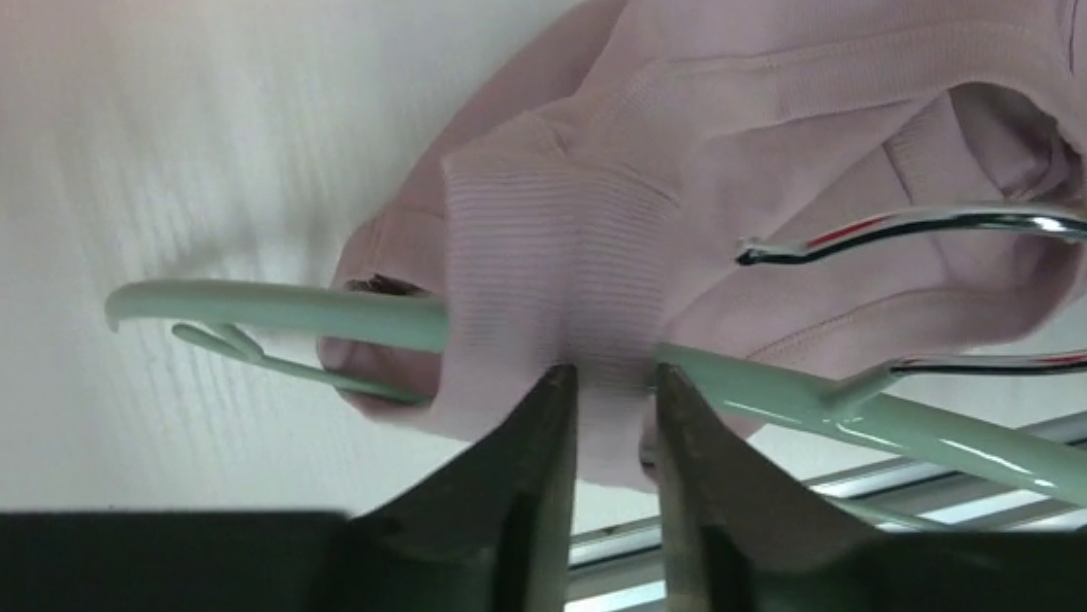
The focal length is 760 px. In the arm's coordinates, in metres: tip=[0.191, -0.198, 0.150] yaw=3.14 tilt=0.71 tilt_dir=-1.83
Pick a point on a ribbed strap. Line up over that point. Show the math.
Ribbed strap: at (552, 265)
Where the gripper would land: (608, 373)
Gap right in the picture ~ -0.010 m
Gap up in the picture ~ 0.022 m
Picture right, in the arm's axes = (cos(yaw), sin(yaw)) = (cos(3.14), sin(3.14)) = (-1.000, 0.002)
Picture up, in the arm's axes = (-sin(yaw), cos(yaw)) = (-0.002, -1.000)
Move = gap right * picture right + gap up * picture up = -0.010 * (-1.000, 0.002) + 0.022 * (-0.002, -1.000) = (0.010, -0.022) m
Target = tip + move = (0.191, -0.198) + (0.010, -0.022) = (0.201, -0.220) m
Length of the move = sqrt(0.010**2 + (-0.022)**2) = 0.024 m
Lined up before the move (within 0.02 m)? 0.024 >= 0.02, so no
